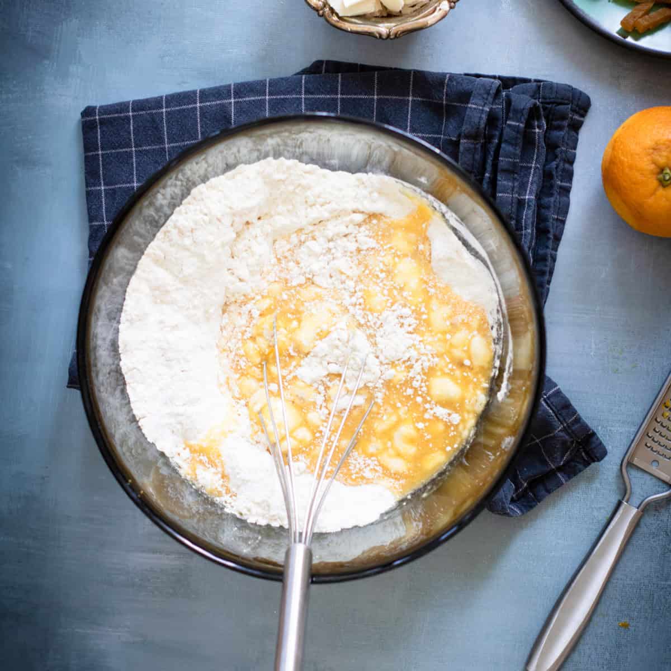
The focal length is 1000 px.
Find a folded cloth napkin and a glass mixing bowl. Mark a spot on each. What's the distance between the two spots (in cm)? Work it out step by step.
Folded cloth napkin: pixel (415, 104), depth ≈ 57.1 cm
Glass mixing bowl: pixel (157, 469), depth ≈ 55.6 cm
Difference across the image ≈ 25.0 cm
Depth difference = 57.1 − 55.6 = 1.5 cm
Distance = √(difference across the image² + depth difference²) = √(25.0² + 1.5²) = 25.0 cm
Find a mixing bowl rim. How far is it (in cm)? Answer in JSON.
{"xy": [130, 481], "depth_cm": 53.1}
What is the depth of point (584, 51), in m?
0.591
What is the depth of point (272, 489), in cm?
55.7
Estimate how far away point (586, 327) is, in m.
0.591
